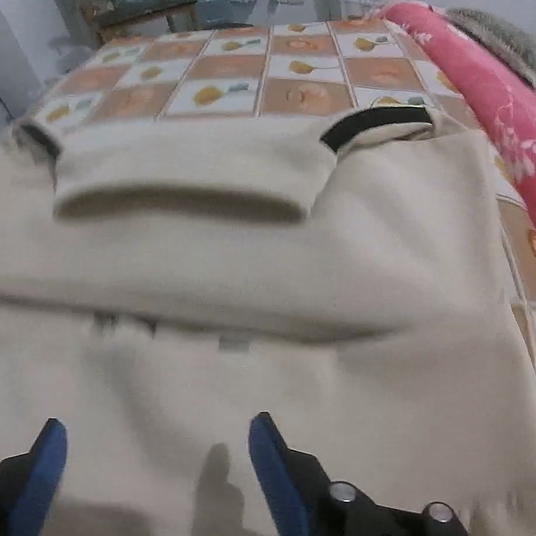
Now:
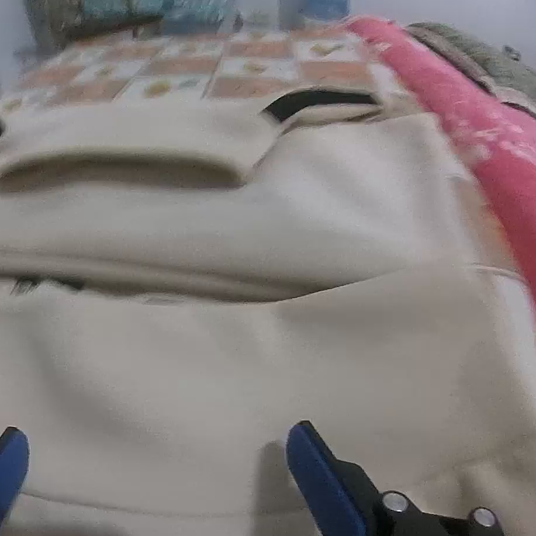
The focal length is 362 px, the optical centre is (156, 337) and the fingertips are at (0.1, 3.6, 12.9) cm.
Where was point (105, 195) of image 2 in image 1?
[168, 228]
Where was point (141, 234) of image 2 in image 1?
[210, 277]
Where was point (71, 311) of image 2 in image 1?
[148, 350]
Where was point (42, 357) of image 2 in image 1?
[125, 394]
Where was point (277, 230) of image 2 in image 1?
[336, 275]
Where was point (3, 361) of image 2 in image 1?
[88, 396]
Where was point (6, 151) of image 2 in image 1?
[67, 176]
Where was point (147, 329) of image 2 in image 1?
[217, 369]
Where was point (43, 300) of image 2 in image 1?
[122, 340]
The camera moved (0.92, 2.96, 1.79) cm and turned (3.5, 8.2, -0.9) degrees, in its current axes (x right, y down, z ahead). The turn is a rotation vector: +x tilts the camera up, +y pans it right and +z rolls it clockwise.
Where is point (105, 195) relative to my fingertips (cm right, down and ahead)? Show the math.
Match in image 1: (168, 228)
Lens distortion: too large to triangulate
Estimated depth: about 19.8 cm
Right of the camera: about -3.0 cm
Down from the camera: about -8.2 cm
Offset = (right, down, depth) - fingertips = (-3.0, -8.2, 19.8) - (0.1, 3.6, 12.9) = (-3.1, -11.8, 6.9) cm
Between the fingers? no
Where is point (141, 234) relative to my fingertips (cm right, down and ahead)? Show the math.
Match in image 1: (210, 277)
Lens distortion: small
Without the rotation = (210, 277) rotated by (-3.5, -8.2, 0.9) degrees = (158, 301)
Shift in y = 301 - 234 = 67 px
Pixels from centre = 301 - 337 = -36 px
Depth = (focal length * move down - pixels from centre * move ahead) / shift = (362 * 2.96 - (-36) * 1.79) / 67 = (1071.52 - (-64.44)) / 67 = 1135.96 / 67 = 17.0 cm
Right of the camera = (x - centre x) * depth / focal length = (141 - 156) * 17.0 / 362 = -0.7 cm
Down from the camera = (y - centre y) * depth / focal length = (234 - 337) * 17.0 / 362 = -4.8 cm
Offset = (right, down, depth) - fingertips = (-0.7, -4.8, 17.0) - (0.1, 3.6, 12.9) = (-0.8, -8.4, 4.1) cm
Between the fingers? no
